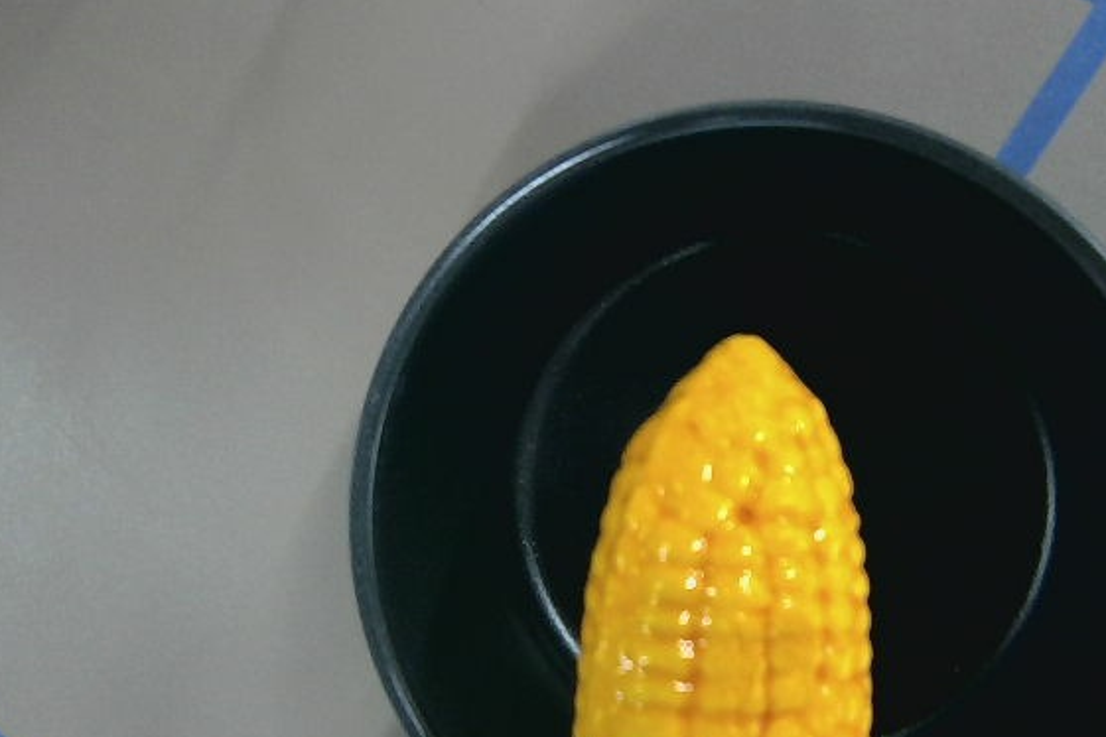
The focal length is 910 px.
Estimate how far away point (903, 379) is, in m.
0.256
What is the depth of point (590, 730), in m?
0.131
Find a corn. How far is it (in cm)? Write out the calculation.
Location: (724, 667)
Edges: (583, 611), (869, 620)
Size in pixels = sqrt((869 - 583)^2 + (620 - 611)^2) = 286 px
Physical size ≈ 4.2 cm
Depth = focal length * physical size / size in pixels = 910 * 4.2 / 286 = 13.4 cm
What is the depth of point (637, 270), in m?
0.270
